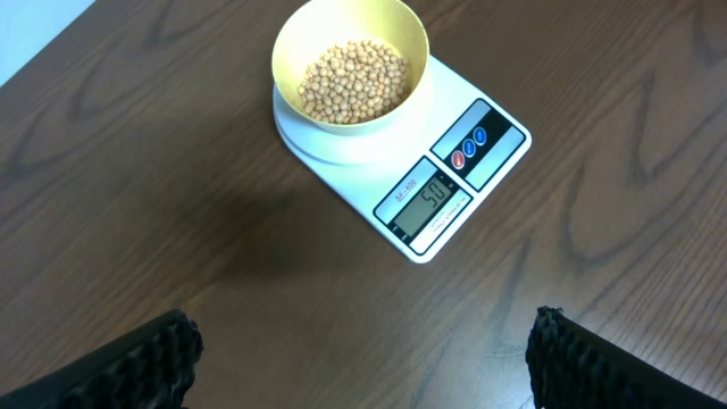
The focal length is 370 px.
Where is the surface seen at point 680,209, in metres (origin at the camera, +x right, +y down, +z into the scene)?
(0.264, 0.004, 0.306)

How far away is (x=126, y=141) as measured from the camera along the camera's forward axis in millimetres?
373

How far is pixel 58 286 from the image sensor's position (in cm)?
34.0

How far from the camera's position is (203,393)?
30.2 centimetres

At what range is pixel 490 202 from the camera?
0.32 m

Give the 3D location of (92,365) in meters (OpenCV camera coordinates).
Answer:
(-0.050, 0.029, 0.067)

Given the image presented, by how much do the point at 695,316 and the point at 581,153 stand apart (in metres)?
0.15

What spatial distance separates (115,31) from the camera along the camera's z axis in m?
0.41

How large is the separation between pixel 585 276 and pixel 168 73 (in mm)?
447

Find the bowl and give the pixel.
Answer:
(340, 119)

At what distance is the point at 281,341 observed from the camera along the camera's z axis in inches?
12.11

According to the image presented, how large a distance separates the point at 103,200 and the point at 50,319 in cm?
11.6

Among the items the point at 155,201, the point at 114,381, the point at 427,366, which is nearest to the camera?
the point at 114,381

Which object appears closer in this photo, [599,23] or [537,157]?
[537,157]

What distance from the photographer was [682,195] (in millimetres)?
309

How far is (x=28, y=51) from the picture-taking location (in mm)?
409

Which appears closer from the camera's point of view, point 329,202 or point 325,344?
point 325,344

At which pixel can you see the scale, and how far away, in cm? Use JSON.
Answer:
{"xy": [456, 181], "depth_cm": 31.2}

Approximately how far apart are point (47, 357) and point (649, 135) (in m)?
0.57
